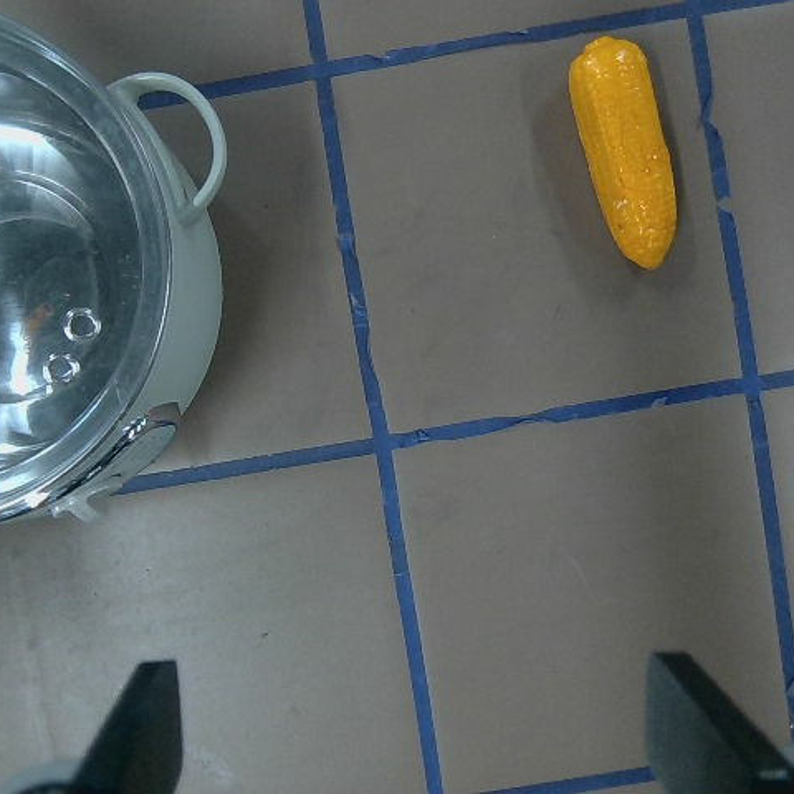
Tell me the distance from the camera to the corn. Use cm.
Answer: Roughly 44.0 cm.
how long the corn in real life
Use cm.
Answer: Roughly 13.8 cm.
